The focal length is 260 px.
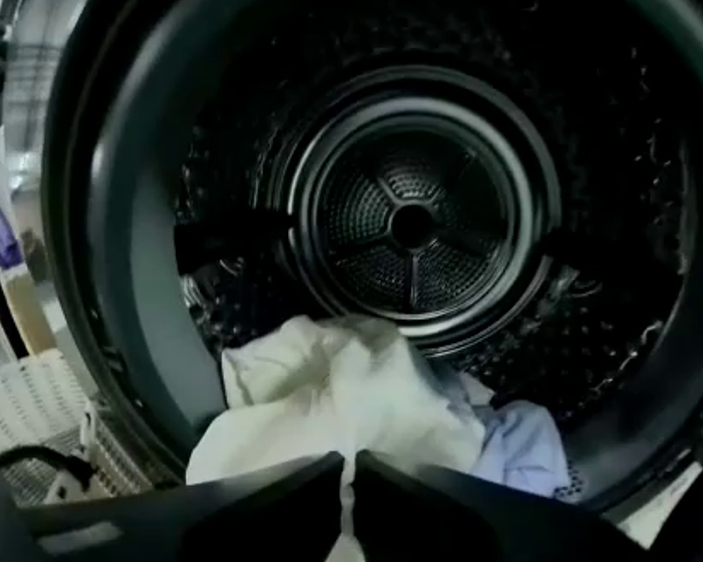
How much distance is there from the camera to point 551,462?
141mm

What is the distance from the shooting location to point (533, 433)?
157 mm

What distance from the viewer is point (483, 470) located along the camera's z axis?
15.2cm

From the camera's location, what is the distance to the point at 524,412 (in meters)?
0.173

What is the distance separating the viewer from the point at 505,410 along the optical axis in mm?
187

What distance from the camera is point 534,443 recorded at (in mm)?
152

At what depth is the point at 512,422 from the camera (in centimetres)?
17.1

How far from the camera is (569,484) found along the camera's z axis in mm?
132
